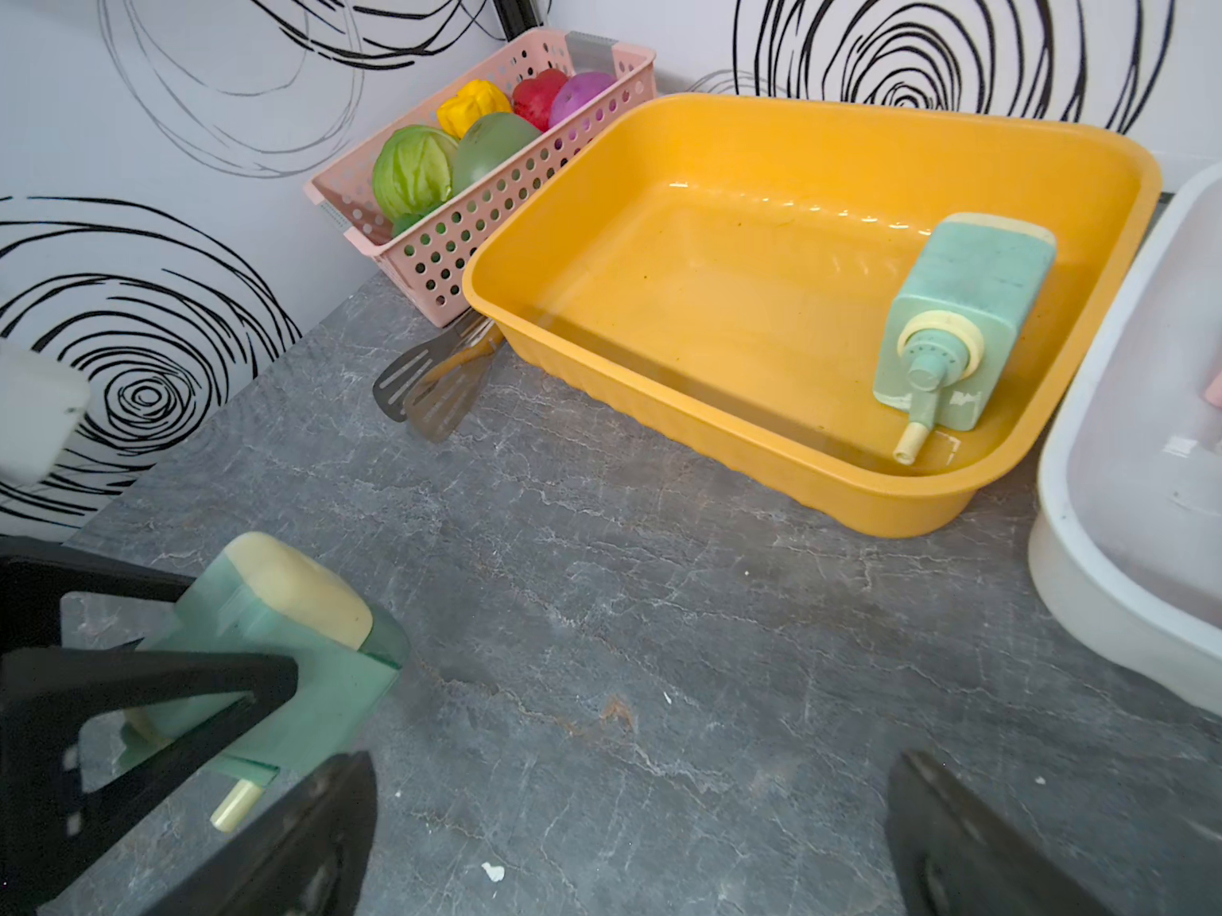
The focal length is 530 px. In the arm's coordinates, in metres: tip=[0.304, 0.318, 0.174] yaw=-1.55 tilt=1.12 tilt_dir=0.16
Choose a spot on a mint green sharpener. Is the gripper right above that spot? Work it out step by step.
Mint green sharpener: pixel (293, 627)
Spot straight below the gripper: (741, 850)
Error right in the picture ≈ -0.146 m
Error up in the picture ≈ 0.060 m
Picture right, in the arm's axes = (cos(yaw), sin(yaw)) = (cos(-1.55), sin(-1.55)) = (0.021, -1.000)
Picture up, in the arm's axes = (-sin(yaw), cos(yaw)) = (1.000, 0.021)
Move = error right · picture right + error up · picture up = -0.146 · (0.021, -1.000) + 0.060 · (1.000, 0.021) = (0.057, 0.147) m
Goal = tip + move = (0.304, 0.318) + (0.057, 0.147) = (0.361, 0.465) m
Length of the move = √(0.057² + 0.147²) = 0.158 m
Lined up (within 0.02 m)? 0.158 ≥ 0.02, so no
